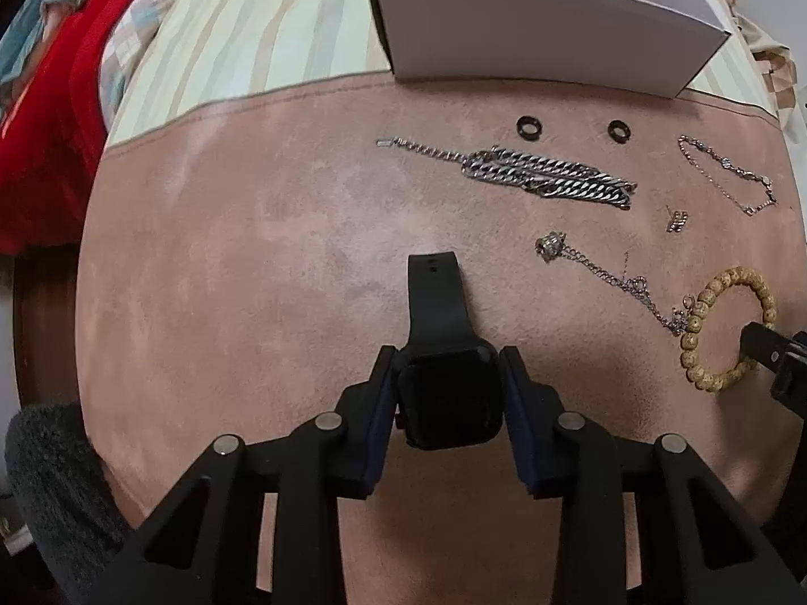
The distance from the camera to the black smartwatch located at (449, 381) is 10.2 cm.
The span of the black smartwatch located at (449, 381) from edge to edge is 3.0 cm.
